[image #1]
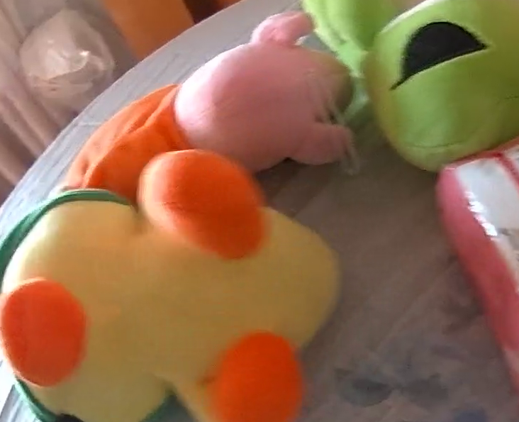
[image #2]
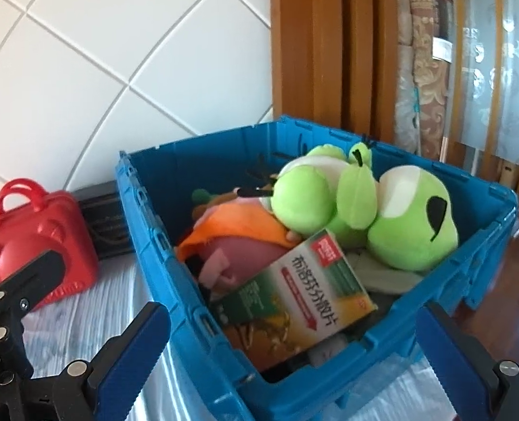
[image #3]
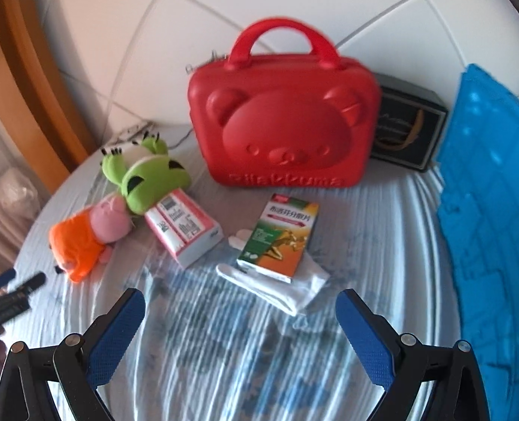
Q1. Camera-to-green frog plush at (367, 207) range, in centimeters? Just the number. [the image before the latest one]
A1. 23.9

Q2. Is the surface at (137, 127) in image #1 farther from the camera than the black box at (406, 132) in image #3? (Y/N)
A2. N

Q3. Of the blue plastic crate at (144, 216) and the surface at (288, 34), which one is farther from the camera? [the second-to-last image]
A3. surface at (288, 34)

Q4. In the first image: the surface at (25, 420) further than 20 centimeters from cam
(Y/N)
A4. Y

